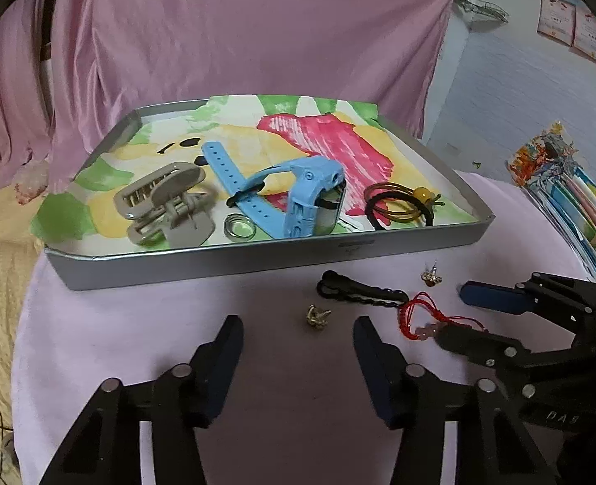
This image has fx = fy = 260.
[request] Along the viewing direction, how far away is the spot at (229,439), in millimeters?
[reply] approx. 82 millimeters
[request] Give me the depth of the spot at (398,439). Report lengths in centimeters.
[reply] approx. 9.0 centimeters
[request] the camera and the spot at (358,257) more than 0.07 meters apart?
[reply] yes
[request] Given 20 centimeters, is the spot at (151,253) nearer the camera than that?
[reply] yes
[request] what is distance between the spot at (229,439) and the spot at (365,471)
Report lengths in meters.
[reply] approx. 0.064 meters
